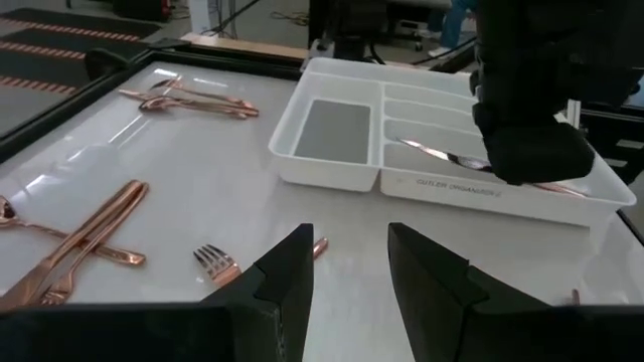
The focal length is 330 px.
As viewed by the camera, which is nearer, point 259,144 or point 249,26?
point 259,144

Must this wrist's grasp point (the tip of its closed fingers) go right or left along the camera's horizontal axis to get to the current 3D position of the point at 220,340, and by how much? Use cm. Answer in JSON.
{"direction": "left", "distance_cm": 2.1}

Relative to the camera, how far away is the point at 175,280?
28.0 cm

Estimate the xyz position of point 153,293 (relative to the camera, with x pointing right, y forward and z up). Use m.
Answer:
(-0.142, 0.269, -0.091)

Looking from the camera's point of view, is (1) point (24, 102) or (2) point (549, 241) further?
(1) point (24, 102)

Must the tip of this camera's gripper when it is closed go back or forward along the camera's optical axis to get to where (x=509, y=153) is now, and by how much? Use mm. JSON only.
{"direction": "forward", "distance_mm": 134}

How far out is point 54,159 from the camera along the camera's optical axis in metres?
0.382

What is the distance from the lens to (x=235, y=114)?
0.494 metres

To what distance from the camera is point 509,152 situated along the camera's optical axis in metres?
0.244

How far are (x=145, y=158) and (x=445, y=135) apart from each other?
37.9 cm

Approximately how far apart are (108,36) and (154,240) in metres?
3.584

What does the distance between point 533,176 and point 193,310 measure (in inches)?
10.62

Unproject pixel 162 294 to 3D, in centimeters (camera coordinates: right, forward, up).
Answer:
(-13.5, 26.9, -9.1)

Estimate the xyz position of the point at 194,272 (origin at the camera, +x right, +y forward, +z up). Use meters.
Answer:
(-0.115, 0.287, -0.078)

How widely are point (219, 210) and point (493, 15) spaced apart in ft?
0.985

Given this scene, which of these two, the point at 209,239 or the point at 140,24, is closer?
the point at 209,239

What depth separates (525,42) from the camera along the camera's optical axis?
233 millimetres

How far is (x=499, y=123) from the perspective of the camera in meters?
0.277

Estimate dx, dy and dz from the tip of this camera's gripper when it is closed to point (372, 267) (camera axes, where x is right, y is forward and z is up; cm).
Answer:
(3.5, 19.8, -6.0)

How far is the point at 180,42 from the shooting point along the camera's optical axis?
0.659m

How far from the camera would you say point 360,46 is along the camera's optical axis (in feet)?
1.891

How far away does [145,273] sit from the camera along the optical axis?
0.926 feet

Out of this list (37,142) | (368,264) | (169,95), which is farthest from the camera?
(169,95)

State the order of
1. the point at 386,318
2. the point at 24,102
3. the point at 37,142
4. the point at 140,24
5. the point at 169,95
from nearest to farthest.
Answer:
the point at 386,318 < the point at 37,142 < the point at 169,95 < the point at 24,102 < the point at 140,24

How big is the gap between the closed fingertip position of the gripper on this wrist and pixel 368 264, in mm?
211

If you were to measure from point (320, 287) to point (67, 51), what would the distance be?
3426mm

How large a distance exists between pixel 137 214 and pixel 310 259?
0.998 ft
